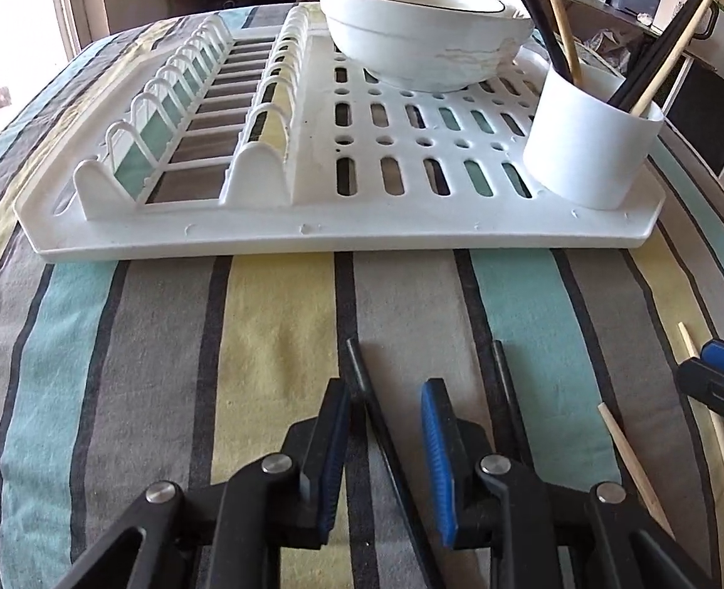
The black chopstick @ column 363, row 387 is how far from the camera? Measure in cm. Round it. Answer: Around 13 cm.
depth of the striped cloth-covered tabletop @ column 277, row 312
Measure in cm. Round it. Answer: 15 cm.
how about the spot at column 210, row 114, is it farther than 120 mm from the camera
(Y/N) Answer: Y
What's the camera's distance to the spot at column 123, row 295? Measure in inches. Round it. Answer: Somewhere near 6 in.
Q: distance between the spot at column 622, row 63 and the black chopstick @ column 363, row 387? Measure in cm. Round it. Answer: 167 cm
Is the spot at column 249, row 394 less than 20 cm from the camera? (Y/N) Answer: Y
